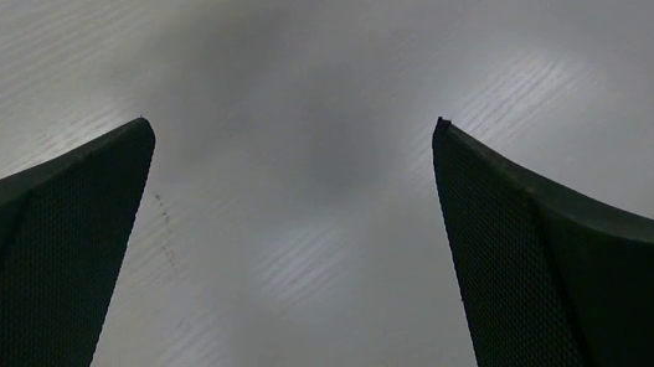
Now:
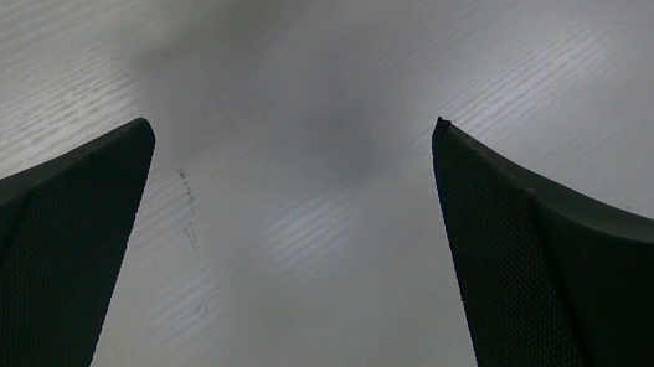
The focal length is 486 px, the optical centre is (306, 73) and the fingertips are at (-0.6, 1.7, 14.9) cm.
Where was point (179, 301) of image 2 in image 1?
[160, 317]
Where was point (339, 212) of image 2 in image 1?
[326, 231]
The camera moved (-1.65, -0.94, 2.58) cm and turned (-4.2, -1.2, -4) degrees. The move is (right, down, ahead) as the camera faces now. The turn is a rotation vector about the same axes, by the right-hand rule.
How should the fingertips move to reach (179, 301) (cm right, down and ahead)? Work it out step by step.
Same point in image 1: (160, 317)
Lens distortion: small
Without the rotation = (160, 317) rotated by (4.2, 1.2, 4) degrees = (161, 263)
Shift in y = 263 − 301 = -38 px
Pixels from centre = 263 − 73 = 190 px
Depth = (focal length × move down − pixels from centre × move ahead) ÷ shift = (486 × (-0.94) − 190 × 2.58) ÷ (-38) = (-456.84 − 490.2) ÷ (-38) = -947.04 ÷ (-38) = 24.9 cm
Right of the camera ≈ -6.6 cm
Down from the camera ≈ 11.8 cm
From the fingertips = (right, down, depth) − fingertips = (-6.6, 11.8, 24.9) − (-0.6, 1.7, 14.9) = (-6.0, 10.1, 10.0) cm
Would the fingertips close on that exact spot? no
